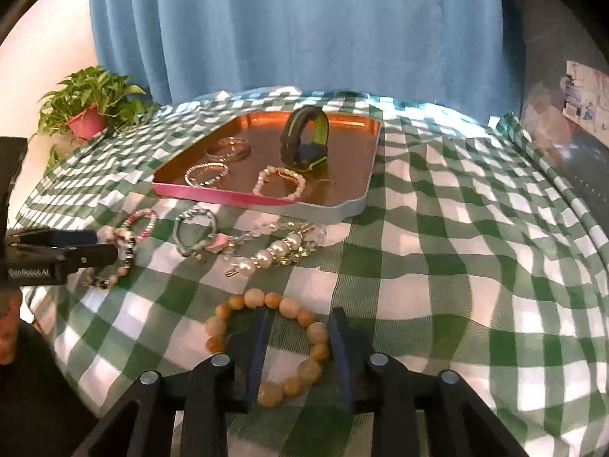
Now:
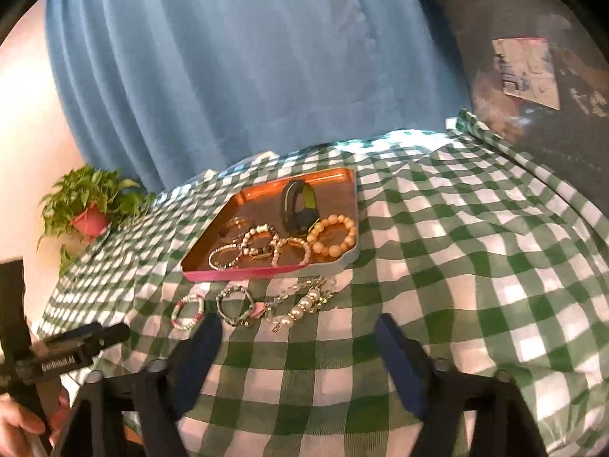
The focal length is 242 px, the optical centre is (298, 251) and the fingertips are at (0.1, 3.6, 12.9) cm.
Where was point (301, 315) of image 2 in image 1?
[268, 263]
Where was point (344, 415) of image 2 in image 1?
[289, 424]
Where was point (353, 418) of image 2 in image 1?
[298, 434]
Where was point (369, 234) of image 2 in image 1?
[381, 191]
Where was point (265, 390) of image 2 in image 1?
[193, 351]
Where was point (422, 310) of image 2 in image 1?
[431, 306]
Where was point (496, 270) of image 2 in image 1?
[519, 286]
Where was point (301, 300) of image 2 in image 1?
[274, 244]
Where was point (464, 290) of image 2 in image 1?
[484, 298]
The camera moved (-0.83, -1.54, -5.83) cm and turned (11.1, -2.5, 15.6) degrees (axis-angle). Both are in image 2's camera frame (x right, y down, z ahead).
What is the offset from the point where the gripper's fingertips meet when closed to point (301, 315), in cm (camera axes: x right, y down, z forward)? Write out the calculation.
Match in image 1: (268, 263)
Lens distortion: small
Without the rotation = (268, 263) rotated by (-11.1, 2.5, -15.6) degrees = (289, 317)
Disparity in x = 289 − 301 = -12 px
Pixels from centre = 289 − 298 = -9 px
Depth = (focal length × move right − pixels from centre × move ahead) / disparity = (242 × (-0.83) − (-9) × (-5.83)) / (-12) = (-200.86 − 52.47) / (-12) = -253.33 / (-12) = 21.1 cm
Right of the camera = (x − centre x) × depth / focal length = (301 − 298) × 21.1 / 242 = 0.3 cm
Down from the camera = (y − centre y) × depth / focal length = (315 − 251) × 21.1 / 242 = 5.6 cm
From the fingertips = (right, down, depth) − fingertips = (0.3, 5.6, 21.1) − (0.1, 3.6, 12.9) = (0.2, 2.0, 8.2) cm
Would closing now pinch that exact spot? no
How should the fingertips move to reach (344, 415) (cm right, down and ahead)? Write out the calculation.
Match in image 1: (289, 424)
Lens distortion: large, but it mostly cancels out here
Without the rotation = (289, 424) rotated by (-11.1, 2.5, -15.6) degrees = (362, 501)
Disparity in y = 501 − 415 = 86 px
Pixels from centre = 501 − 251 = 250 px
Depth = (focal length × move down − pixels from centre × move ahead) / disparity = (242 × (-1.54) − 250 × (-5.83)) / 86 = (-372.68 − (-1457.5)) / 86 = 1084.82 / 86 = 12.6 cm
Right of the camera ≈ 3.0 cm
Down from the camera ≈ 10.4 cm
From the fingertips = (right, down, depth) − fingertips = (3.0, 10.4, 12.6) − (0.1, 3.6, 12.9) = (2.9, 6.8, -0.3) cm
Would closing now pinch that exact spot? no
